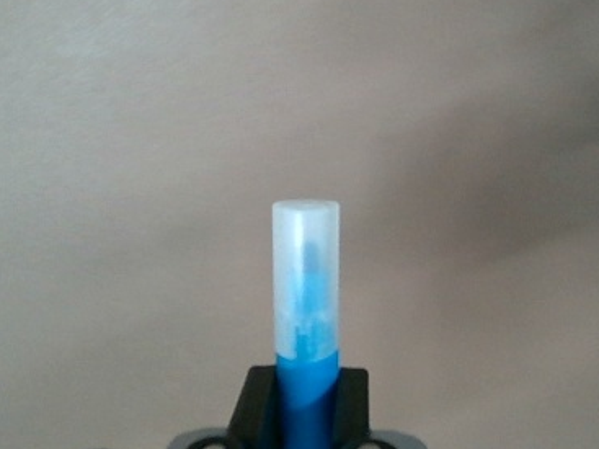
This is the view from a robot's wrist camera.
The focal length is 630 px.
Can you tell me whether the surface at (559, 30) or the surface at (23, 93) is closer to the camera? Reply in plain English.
The surface at (559, 30) is nearer the lens.
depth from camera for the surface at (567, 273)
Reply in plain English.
Maybe 25.8 centimeters.
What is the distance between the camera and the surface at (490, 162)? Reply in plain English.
That's 24.6 centimeters.
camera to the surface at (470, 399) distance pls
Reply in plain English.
The depth is 28.7 centimeters.
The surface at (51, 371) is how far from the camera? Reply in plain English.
31.0 centimeters.
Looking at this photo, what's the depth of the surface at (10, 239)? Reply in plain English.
Approximately 28.7 centimeters.
